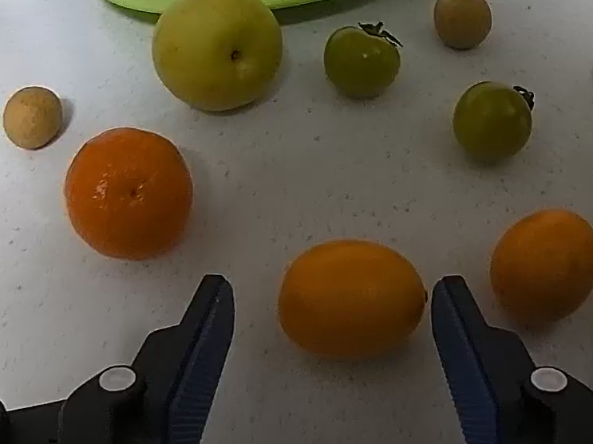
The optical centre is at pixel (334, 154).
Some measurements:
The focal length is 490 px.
Along the camera axes (x right, y down, z forward), how far is the green apple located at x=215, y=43 from the camera in each direction? Give signed values in mm. Answer: (-41, -42, 165)
